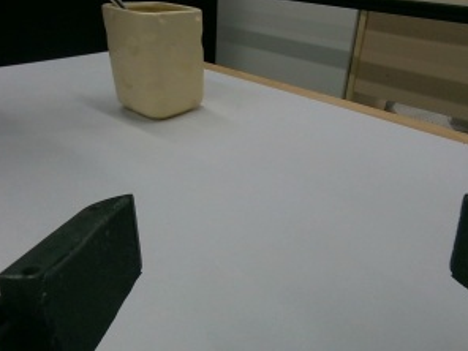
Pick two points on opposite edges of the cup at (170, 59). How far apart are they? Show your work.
Physical size ≈ 9.7 cm
Endpoints: (111, 61), (203, 58)
Size in pixels = sqrt((203 - 111)^2 + (61 - 58)^2) = 92 px
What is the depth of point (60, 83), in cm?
47.0
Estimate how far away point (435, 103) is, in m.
1.357
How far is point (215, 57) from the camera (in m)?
1.862
